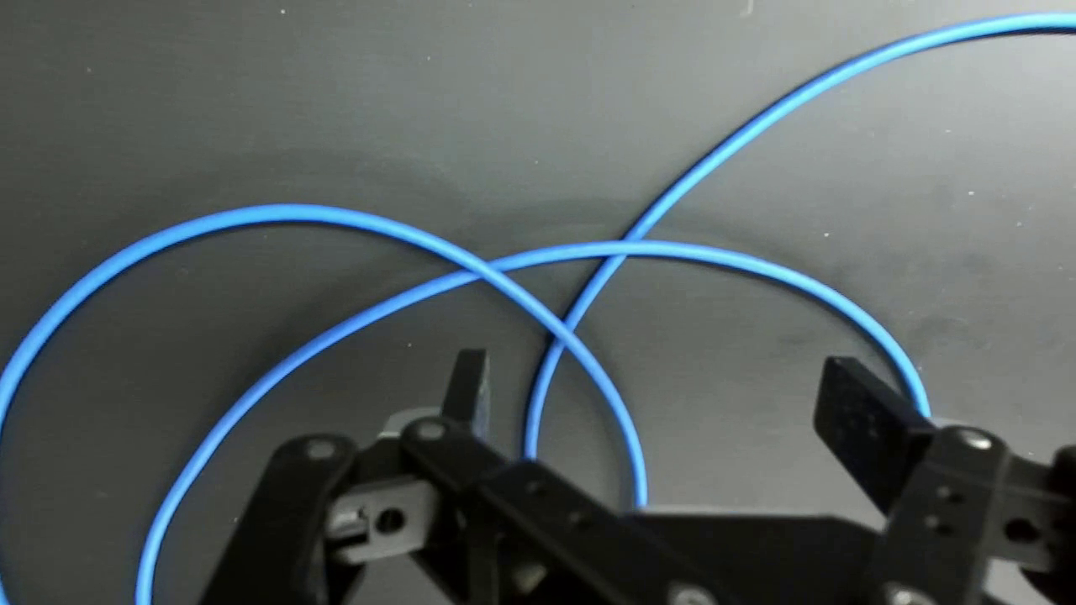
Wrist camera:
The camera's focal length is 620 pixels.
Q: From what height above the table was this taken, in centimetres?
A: 24.8
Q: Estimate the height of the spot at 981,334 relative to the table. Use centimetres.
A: 0.0
